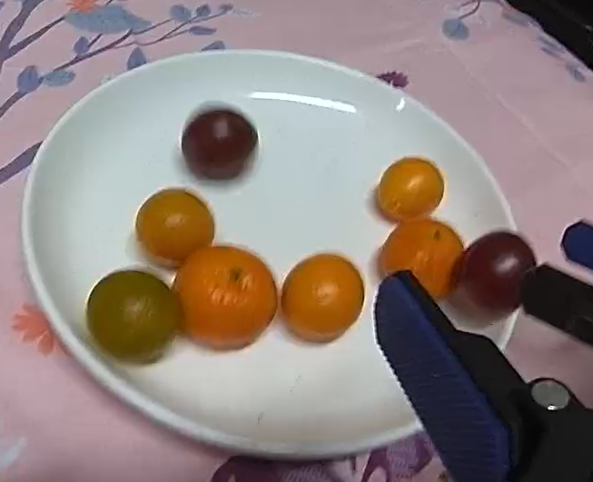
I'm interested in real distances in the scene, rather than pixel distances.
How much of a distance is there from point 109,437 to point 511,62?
42.7cm

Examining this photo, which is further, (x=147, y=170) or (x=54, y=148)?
(x=147, y=170)

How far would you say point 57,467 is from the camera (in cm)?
20.1

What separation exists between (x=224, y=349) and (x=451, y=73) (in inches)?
11.74

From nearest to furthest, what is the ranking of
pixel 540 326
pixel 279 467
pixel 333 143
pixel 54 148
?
pixel 279 467, pixel 54 148, pixel 540 326, pixel 333 143

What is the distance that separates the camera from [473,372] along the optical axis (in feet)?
0.295

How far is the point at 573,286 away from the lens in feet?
0.555

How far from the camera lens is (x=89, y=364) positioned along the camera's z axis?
0.650ft

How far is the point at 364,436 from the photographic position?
209 millimetres

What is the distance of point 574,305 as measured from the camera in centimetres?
16.7

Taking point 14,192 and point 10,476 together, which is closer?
point 10,476

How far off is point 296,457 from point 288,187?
6.47 inches

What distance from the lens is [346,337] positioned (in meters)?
0.267

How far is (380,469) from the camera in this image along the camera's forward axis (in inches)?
9.31

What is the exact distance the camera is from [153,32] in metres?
0.393

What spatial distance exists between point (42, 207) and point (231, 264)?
9.5 cm

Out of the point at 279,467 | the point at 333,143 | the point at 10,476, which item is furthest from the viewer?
the point at 333,143

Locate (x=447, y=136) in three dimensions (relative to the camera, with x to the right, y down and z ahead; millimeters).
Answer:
(96, -61, 339)

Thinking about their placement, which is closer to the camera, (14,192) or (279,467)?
(279,467)

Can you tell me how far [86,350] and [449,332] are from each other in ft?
0.485

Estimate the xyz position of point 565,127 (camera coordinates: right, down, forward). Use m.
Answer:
(0.223, -0.077, 0.412)

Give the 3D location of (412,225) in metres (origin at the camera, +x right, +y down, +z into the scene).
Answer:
(0.059, -0.006, 0.278)

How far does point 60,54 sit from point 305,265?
0.250 m
